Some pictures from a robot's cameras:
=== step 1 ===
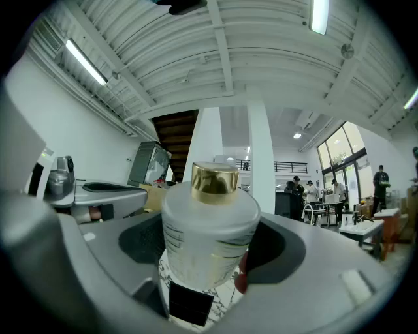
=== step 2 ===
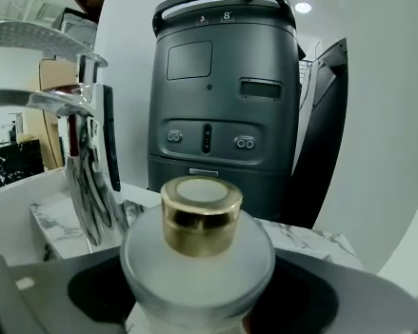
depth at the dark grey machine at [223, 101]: 0.41m
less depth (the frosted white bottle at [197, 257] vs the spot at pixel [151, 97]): The frosted white bottle at [197, 257]
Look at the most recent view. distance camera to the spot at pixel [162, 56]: 0.44m
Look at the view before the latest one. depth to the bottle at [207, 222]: 0.05m
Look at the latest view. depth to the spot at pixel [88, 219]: 0.10m
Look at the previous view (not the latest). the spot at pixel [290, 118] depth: 3.56m
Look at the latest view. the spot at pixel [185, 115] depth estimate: 0.45m
